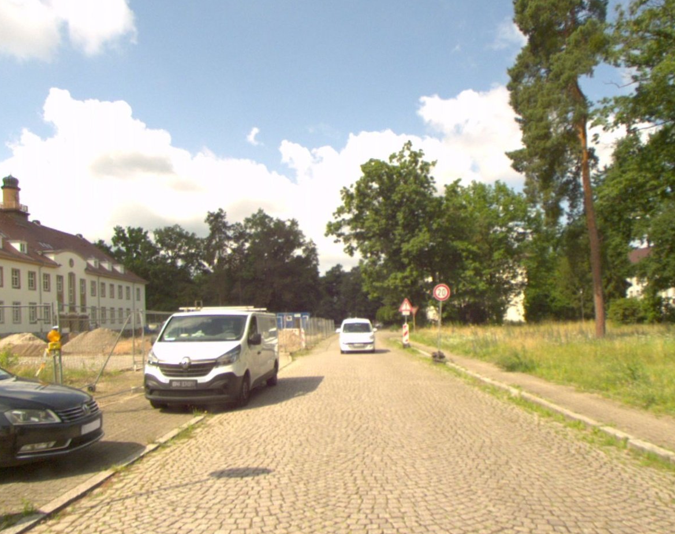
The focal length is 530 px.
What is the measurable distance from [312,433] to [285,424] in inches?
43.4

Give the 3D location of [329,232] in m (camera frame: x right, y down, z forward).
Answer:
(-0.56, -3.18, 50.78)

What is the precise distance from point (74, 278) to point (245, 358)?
233 feet

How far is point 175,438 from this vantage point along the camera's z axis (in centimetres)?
795

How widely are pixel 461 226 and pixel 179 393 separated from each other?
42326mm

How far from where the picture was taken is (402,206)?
5263 cm

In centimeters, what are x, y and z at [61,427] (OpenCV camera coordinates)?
(-308, 180, 578)

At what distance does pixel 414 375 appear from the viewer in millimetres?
15072

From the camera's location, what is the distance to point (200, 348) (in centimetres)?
1024

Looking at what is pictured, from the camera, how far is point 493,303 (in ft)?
177

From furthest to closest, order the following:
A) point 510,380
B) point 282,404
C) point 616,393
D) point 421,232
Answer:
point 421,232 > point 510,380 > point 282,404 > point 616,393

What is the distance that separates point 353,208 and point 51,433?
46.1 m

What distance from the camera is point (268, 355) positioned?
489 inches

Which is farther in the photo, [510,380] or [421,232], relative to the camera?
[421,232]

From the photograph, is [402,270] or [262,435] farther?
[402,270]

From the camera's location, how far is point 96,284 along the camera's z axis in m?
78.2

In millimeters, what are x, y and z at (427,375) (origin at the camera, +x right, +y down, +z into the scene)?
(2710, 3219, 15280)

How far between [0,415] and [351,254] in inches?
1789

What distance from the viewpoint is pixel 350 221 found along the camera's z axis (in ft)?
171

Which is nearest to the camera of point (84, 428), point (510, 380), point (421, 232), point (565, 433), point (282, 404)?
point (84, 428)

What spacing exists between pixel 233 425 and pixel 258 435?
1123 millimetres

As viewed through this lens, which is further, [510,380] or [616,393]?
[510,380]

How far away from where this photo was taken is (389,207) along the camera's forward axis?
1923 inches
